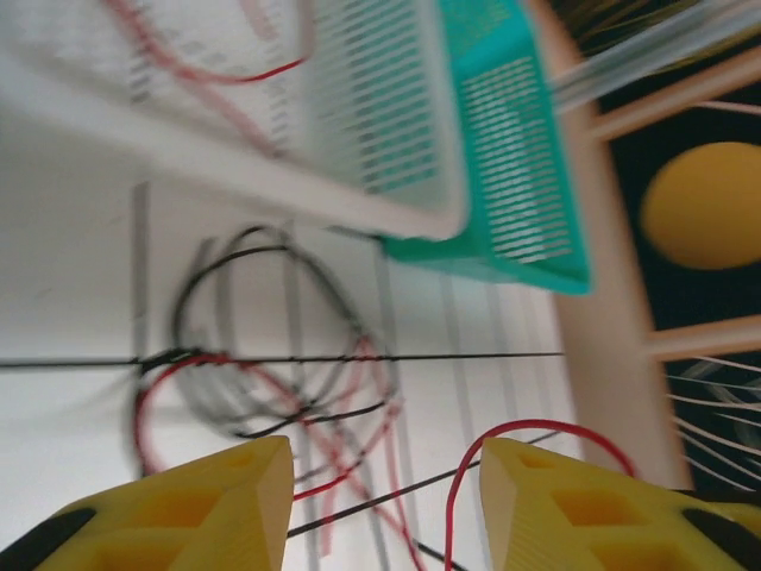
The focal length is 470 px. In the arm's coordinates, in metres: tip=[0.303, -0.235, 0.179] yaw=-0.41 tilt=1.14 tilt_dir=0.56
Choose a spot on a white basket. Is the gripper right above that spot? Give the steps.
White basket: at (360, 119)
Going straight down, the gripper lands at: (67, 468)
Gap right in the picture ≈ 0.122 m
Gap up in the picture ≈ 0.239 m
Picture right, in the arm's axes = (cos(yaw), sin(yaw)) = (cos(-0.41), sin(-0.41)) = (0.917, -0.399)
Picture up, in the arm's axes = (-sin(yaw), cos(yaw)) = (0.399, 0.917)
Move = gap right × picture right + gap up × picture up = 0.122 × (0.917, -0.399) + 0.239 × (0.399, 0.917) = (0.207, 0.170) m
Goal = tip + move = (0.303, -0.235) + (0.207, 0.170) = (0.510, -0.065) m
Length of the move = √(0.207² + 0.170²) = 0.268 m
Lined up (within 0.02 m)? 0.268 ≥ 0.02, so no
